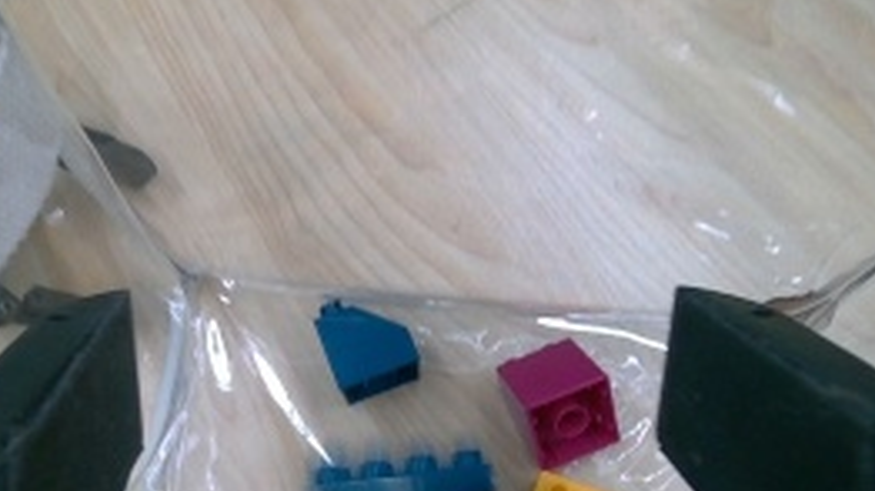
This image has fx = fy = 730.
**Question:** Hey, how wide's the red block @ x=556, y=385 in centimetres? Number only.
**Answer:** 3.5

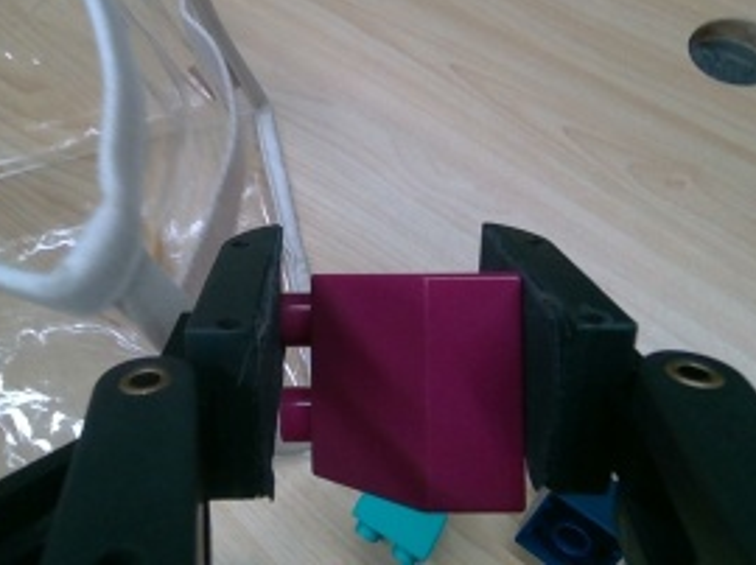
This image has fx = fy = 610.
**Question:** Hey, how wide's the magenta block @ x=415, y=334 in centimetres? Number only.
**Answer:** 2.9

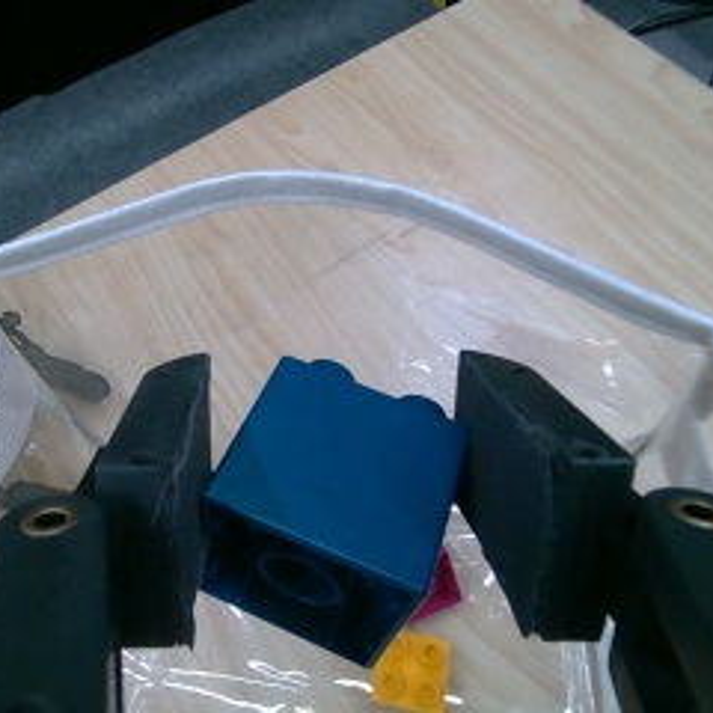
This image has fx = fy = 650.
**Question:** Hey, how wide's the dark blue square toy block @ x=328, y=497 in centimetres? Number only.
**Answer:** 3.2

